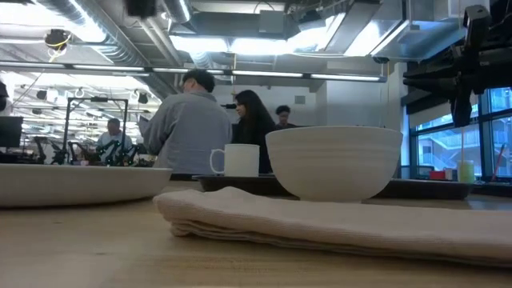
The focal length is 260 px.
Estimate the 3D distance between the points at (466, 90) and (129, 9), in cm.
59.9
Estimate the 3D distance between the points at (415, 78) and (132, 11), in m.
0.520
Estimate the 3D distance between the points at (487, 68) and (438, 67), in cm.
5.8
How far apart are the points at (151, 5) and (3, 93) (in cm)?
28.8
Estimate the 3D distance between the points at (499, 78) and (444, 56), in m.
0.078
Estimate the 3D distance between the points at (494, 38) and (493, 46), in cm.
2.1
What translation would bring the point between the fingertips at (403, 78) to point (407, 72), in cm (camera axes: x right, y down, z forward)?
0.2, -0.7, -0.8
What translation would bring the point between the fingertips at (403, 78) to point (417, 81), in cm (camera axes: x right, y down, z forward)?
1.8, 0.8, -0.9
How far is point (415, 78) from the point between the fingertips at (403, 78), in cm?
2.2
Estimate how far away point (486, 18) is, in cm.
32.9
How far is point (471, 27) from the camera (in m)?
0.337
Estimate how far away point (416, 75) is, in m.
0.423
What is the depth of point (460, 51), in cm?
38.3
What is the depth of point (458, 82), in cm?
41.4
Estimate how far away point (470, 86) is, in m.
0.408
